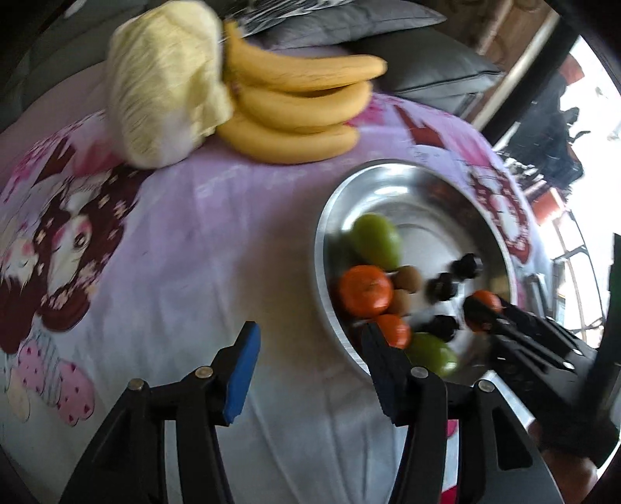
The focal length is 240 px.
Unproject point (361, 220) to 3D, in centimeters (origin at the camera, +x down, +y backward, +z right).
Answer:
(-3.8, -18.7, 4.3)

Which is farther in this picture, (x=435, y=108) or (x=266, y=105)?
(x=435, y=108)

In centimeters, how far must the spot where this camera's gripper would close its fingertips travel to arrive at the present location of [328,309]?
2.8

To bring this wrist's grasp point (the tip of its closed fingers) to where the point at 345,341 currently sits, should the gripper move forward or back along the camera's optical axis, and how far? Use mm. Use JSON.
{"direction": "forward", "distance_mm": 19}

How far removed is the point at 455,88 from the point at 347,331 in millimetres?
553

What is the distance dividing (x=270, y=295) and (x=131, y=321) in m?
0.12

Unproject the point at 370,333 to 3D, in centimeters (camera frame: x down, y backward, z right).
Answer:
(2.9, -9.9, 2.7)

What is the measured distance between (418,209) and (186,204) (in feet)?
0.79

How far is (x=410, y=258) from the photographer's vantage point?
219 millimetres

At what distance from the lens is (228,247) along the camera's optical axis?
186mm

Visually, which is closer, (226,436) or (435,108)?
(226,436)

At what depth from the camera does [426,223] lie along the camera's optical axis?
239mm

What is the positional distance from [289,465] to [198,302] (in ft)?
0.47

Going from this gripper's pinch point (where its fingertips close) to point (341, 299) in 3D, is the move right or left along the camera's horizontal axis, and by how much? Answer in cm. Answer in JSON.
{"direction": "right", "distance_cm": 2.4}

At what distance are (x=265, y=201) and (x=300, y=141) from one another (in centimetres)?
7.4

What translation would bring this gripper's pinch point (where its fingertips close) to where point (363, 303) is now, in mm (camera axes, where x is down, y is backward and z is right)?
(-9, -33, 38)

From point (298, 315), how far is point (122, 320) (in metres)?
0.15

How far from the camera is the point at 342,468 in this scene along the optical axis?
0.14 meters

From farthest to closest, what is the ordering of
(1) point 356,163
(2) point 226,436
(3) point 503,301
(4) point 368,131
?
(4) point 368,131 > (1) point 356,163 > (3) point 503,301 > (2) point 226,436

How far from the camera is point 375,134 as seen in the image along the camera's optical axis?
0.28 metres

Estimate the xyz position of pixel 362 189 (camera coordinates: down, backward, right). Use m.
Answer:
(-0.074, -0.213, 0.050)

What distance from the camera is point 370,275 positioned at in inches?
6.63

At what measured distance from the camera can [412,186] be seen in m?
0.23

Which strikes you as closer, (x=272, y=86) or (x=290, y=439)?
(x=290, y=439)

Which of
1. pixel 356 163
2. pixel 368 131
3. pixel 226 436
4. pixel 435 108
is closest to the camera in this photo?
pixel 226 436

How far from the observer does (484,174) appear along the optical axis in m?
0.31

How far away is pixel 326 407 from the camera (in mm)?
154
